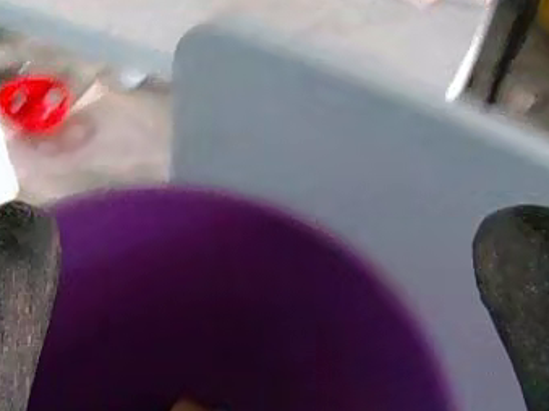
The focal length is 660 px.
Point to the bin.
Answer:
(253, 335)

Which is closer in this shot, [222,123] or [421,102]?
[421,102]

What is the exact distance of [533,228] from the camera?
0.307 feet

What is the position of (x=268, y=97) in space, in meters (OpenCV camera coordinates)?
(-0.005, -0.074, 0.449)

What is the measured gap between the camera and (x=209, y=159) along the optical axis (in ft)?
1.661

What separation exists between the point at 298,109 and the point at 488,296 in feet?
1.119

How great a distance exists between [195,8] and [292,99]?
42.6cm

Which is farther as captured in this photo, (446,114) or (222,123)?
(222,123)

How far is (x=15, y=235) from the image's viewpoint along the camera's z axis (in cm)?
8.3

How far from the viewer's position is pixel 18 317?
3.16 inches

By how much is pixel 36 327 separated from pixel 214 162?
420 millimetres

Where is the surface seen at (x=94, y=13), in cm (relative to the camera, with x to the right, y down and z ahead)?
(-22.3, -23.8, 79.1)

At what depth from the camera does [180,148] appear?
0.518 m

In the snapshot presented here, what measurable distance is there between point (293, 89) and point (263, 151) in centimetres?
5.7

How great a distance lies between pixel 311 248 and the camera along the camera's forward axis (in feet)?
1.260

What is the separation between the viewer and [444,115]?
0.387m

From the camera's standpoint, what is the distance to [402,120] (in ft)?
1.310
